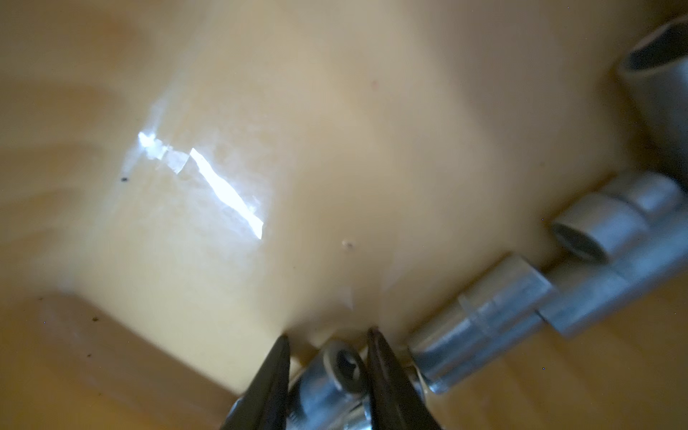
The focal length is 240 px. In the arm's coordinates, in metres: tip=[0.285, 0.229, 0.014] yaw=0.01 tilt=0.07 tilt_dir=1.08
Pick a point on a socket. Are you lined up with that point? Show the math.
Socket: at (337, 375)
Where the gripper would land: (335, 349)
Error right in the image ≈ 0.000 m
Error up in the image ≈ 0.009 m (as if seen from straight overhead; perspective puts the point's pixel below the landing spot)
Image right, in the arm's axes = (cos(yaw), sin(yaw)) = (cos(0.01), sin(0.01)) = (1.000, 0.010)
Image up, in the arm's axes = (-sin(yaw), cos(yaw)) = (-0.010, 1.000)
Move = error right · image right + error up · image up = 0.000 · (1.000, 0.010) + 0.009 · (-0.010, 1.000) = (0.000, 0.009) m
Goal = tip + move = (0.285, 0.229) + (0.000, 0.009) = (0.285, 0.238) m
Distance to move = √(0.000² + 0.009²) = 0.009 m
Lined up (within 0.02 m)? 0.009 < 0.02, so yes
